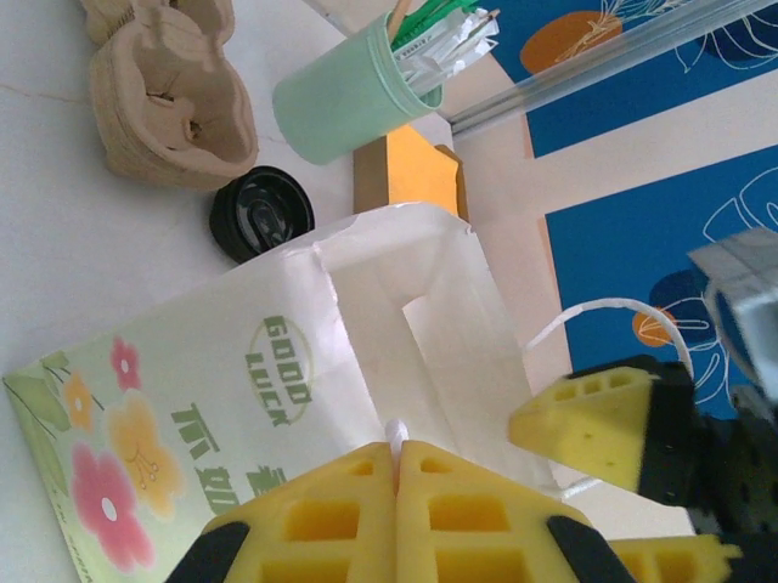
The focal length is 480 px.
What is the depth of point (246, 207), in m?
0.42
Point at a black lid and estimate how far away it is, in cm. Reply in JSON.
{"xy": [260, 211], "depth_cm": 43.2}
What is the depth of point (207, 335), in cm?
14.4
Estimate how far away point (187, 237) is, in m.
0.40
